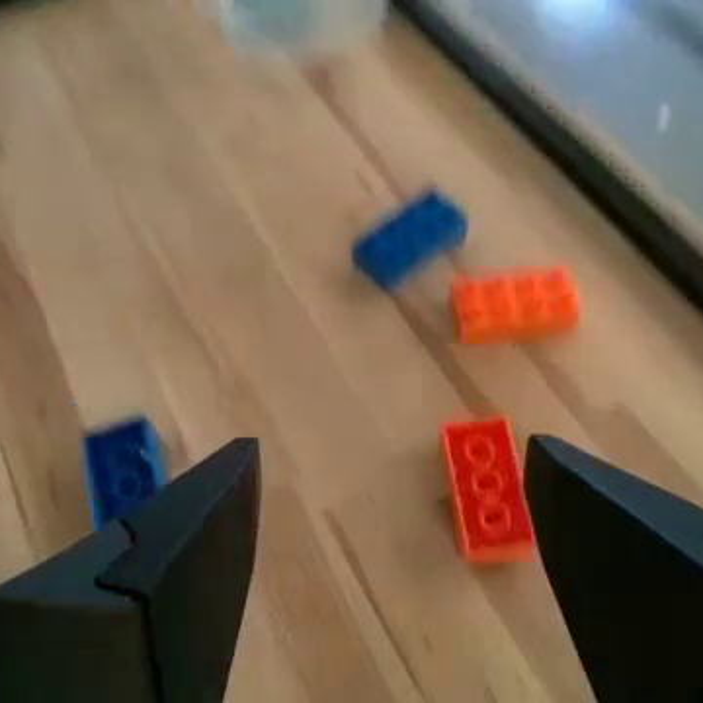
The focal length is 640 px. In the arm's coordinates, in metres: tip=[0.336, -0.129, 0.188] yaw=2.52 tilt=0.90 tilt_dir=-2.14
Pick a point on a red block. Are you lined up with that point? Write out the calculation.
Red block: at (485, 491)
Going straight down, the gripper lands at: (396, 625)
Error right in the image ~ 0.043 m
Error up in the image ~ 0.055 m
Image right, in the arm's axes = (cos(yaw), sin(yaw)) = (cos(2.52), sin(2.52)) = (-0.813, 0.582)
Image up, in the arm's axes = (-sin(yaw), cos(yaw)) = (-0.582, -0.813)
Move = error right * image right + error up * image up = 0.043 * (-0.813, 0.582) + 0.055 * (-0.582, -0.813) = (-0.067, -0.020) m
New position = tip + move = (0.336, -0.129) + (-0.067, -0.020) = (0.269, -0.149) m
Distance to move = sqrt((-0.067)**2 + (-0.020)**2) = 0.070 m
Lined up (within 0.02 m)? 0.070 >= 0.02, so no
